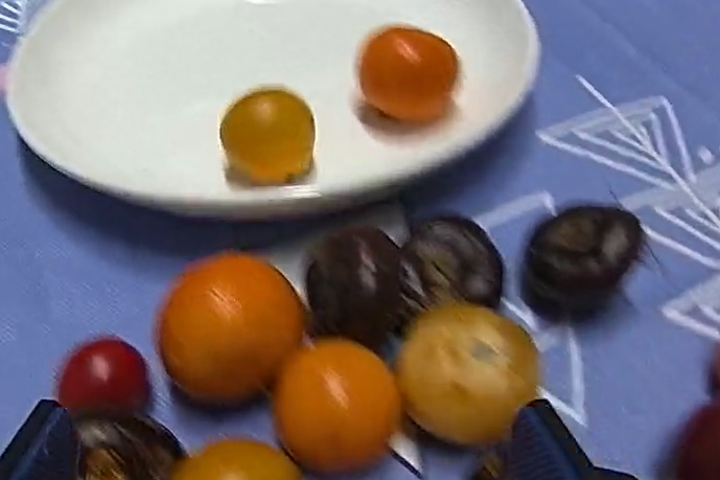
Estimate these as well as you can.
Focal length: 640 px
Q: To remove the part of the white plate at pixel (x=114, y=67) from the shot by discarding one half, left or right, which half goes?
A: left
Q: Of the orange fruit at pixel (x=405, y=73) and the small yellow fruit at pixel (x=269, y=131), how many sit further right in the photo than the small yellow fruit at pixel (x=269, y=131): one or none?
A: one
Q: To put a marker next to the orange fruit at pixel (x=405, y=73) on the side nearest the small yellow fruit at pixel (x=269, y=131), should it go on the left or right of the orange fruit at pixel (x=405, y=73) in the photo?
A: left
